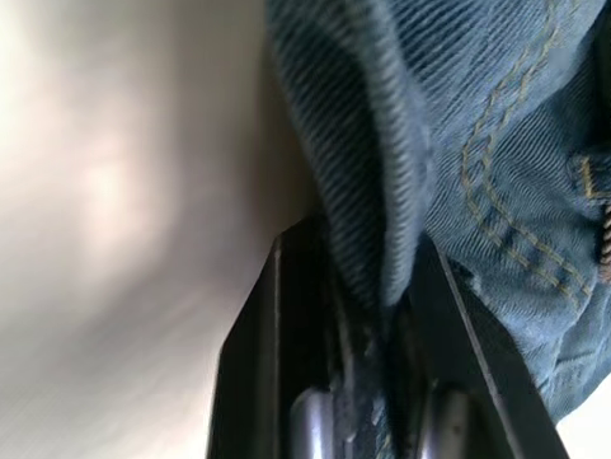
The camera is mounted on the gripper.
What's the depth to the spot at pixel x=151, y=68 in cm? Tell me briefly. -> 7 cm, roughly.
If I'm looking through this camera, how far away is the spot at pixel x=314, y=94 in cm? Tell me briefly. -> Maybe 6 cm.
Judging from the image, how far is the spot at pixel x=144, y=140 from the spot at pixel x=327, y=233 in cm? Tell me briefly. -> approx 3 cm
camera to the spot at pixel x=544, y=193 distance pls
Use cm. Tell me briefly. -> The depth is 12 cm.
